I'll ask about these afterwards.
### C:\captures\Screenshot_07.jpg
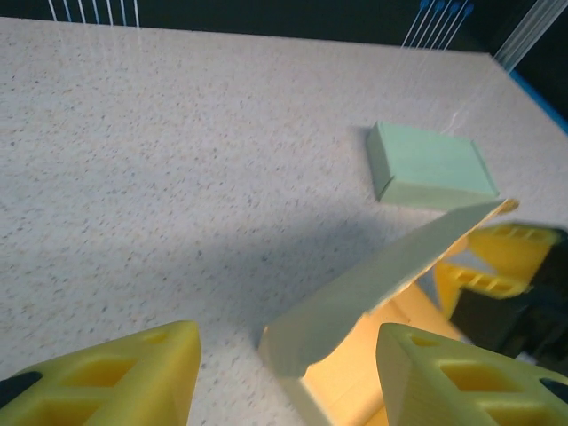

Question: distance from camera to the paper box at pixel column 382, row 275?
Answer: about 19.9 cm

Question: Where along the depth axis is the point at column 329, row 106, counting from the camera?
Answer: about 52.7 cm

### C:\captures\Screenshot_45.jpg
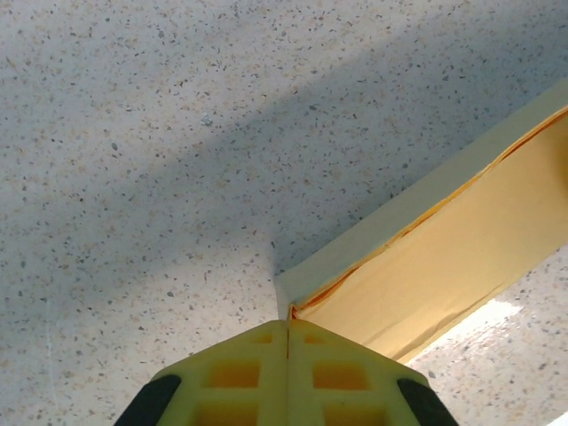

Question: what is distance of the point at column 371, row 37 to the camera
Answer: about 24.4 cm

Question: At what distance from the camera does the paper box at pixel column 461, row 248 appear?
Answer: about 22.3 cm

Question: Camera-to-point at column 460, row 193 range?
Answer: about 22.8 cm

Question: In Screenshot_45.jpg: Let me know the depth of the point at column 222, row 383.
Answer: about 7.1 cm

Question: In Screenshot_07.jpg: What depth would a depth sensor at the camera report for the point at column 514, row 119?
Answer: about 63.8 cm

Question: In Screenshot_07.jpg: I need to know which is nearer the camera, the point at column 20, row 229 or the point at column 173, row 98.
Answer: the point at column 20, row 229

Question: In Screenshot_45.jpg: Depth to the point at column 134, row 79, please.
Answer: about 23.6 cm

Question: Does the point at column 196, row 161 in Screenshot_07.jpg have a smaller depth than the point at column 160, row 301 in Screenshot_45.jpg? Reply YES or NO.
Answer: NO

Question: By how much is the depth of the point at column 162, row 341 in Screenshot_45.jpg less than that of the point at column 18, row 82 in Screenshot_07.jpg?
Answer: 19.4 cm

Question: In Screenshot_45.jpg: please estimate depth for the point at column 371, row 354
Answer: about 7.1 cm

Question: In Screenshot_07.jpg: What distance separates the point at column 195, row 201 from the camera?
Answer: about 37.5 cm

